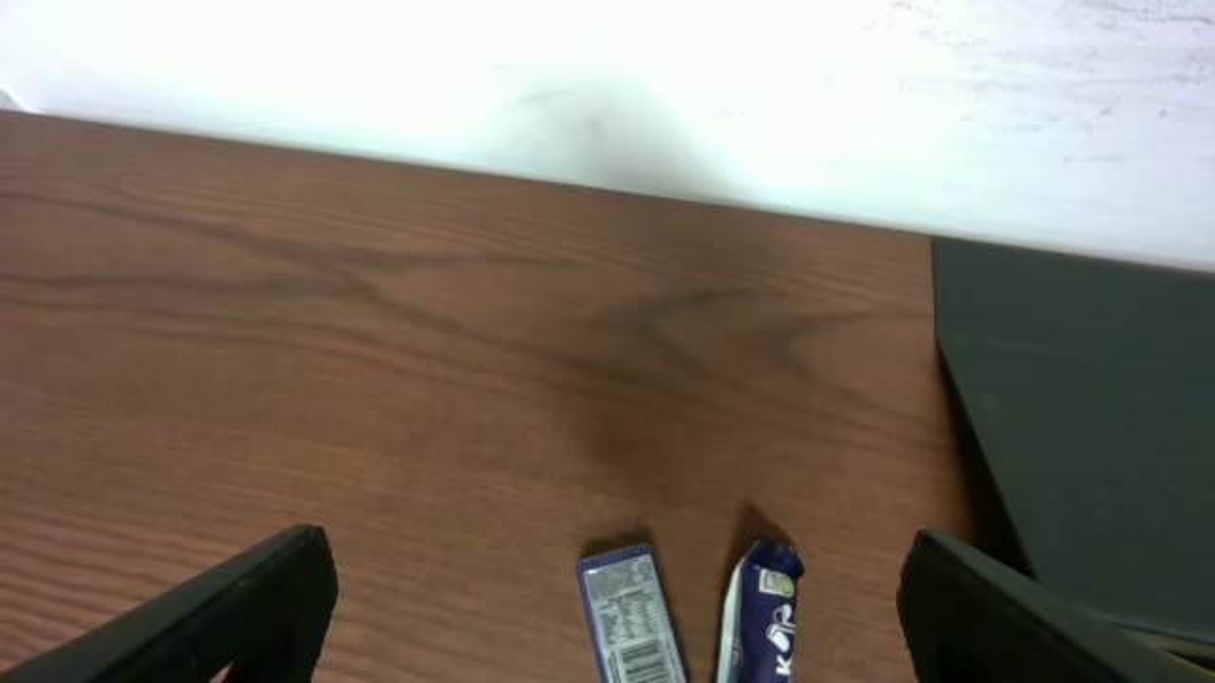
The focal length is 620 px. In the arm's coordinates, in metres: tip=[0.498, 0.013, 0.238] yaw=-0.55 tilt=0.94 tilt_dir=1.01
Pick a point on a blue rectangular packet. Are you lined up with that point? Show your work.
Blue rectangular packet: pixel (762, 594)
Going straight down, the gripper lands at: (601, 628)
Error right in the image ≈ 0.076 m
Error up in the image ≈ 0.015 m
Image right, in the arm's axes = (cos(yaw), sin(yaw)) = (cos(-0.55), sin(-0.55)) = (0.853, -0.523)
Image up, in the arm's axes = (-sin(yaw), cos(yaw)) = (0.523, 0.853)
Move = error right × image right + error up × image up = 0.076 × (0.853, -0.523) + 0.015 × (0.523, 0.853) = (0.073, -0.027) m
New position = tip + move = (0.498, 0.013) + (0.073, -0.027) = (0.571, -0.014) m
Distance to move = √(0.073² + (-0.027)²) = 0.078 m
Lined up (within 0.02 m)? 0.078 ≥ 0.02, so no
